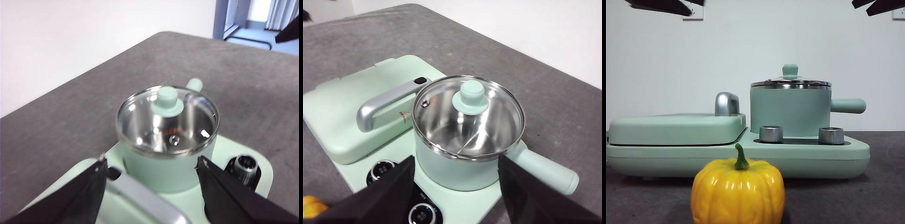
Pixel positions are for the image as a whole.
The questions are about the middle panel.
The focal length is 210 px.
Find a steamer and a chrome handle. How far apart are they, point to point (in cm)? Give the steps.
Steamer: pixel (456, 170), depth ≈ 26.6 cm
Chrome handle: pixel (384, 103), depth ≈ 32.2 cm
Gap across the image ≈ 14.0 cm
Depth gap = 32.2 - 26.6 = 5.6 cm
Distance = √(gap across the image² + depth gap²) = √(14.0² + 5.6²) = 15.1 cm
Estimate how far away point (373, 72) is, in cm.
43.7
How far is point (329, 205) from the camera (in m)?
0.328
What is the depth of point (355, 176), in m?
0.307
